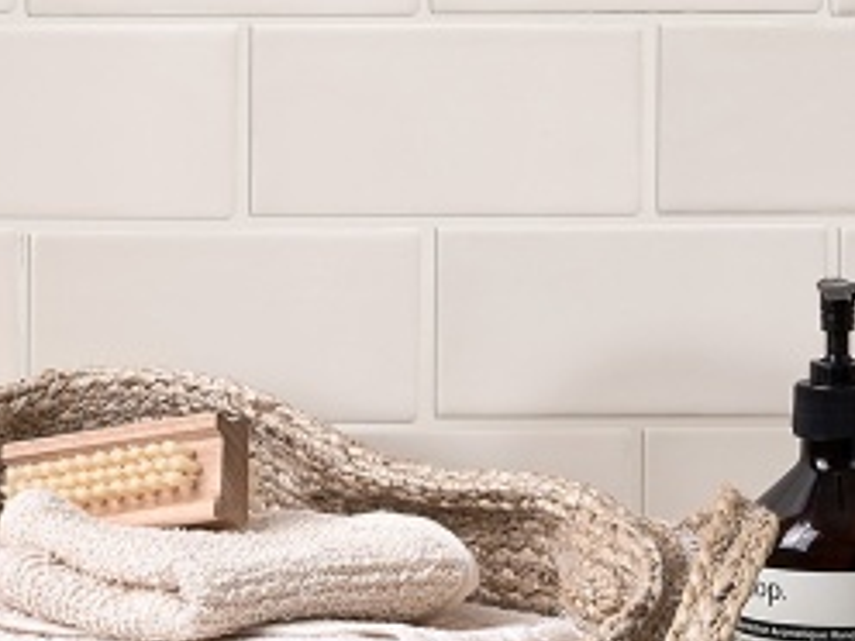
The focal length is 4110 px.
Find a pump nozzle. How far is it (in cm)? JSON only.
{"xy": [836, 373], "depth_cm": 151.9}
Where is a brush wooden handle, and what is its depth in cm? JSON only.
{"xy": [143, 470], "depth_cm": 144.1}
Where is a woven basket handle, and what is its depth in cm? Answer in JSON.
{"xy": [701, 625], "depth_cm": 135.7}
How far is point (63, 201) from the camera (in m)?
1.616
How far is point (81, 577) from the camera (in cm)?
138.7
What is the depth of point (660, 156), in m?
1.613
